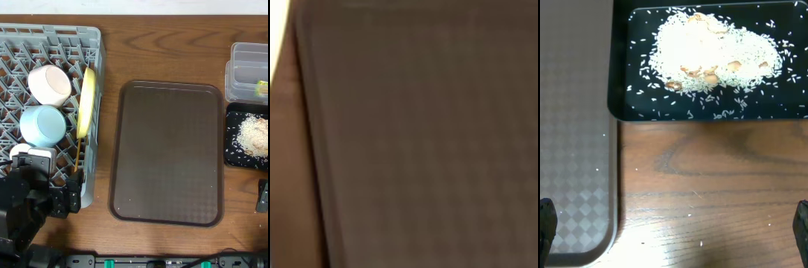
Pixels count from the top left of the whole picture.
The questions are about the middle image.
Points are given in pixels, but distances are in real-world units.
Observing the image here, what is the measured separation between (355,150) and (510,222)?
0.115 metres

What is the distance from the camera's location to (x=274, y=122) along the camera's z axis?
0.393 meters

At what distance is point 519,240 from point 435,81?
0.134m

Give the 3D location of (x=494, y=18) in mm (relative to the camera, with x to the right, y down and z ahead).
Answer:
(70, -94, 518)

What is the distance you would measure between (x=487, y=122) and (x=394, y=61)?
83mm

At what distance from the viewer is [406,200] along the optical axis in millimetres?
393

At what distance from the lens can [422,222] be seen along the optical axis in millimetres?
387

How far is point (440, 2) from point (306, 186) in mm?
211

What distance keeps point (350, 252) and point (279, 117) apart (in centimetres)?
10.9

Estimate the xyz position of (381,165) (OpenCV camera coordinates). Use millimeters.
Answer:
(-16, 21, 402)

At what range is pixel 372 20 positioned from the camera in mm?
475

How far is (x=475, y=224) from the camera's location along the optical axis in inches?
15.77

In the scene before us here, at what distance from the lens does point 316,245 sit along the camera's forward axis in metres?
0.354

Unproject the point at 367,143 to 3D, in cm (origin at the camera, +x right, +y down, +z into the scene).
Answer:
(-2.6, 0.7, 40.7)

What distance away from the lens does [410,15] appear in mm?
490

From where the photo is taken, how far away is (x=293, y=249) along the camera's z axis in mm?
348

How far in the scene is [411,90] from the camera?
0.447 meters
